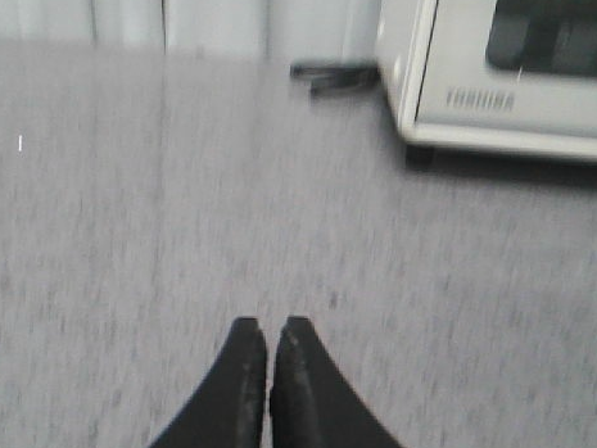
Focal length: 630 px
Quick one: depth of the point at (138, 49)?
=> 646 mm
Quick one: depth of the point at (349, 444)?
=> 76 mm
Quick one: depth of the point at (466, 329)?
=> 277 mm
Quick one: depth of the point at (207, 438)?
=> 76 mm
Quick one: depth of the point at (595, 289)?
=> 313 mm
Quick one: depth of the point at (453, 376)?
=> 250 mm
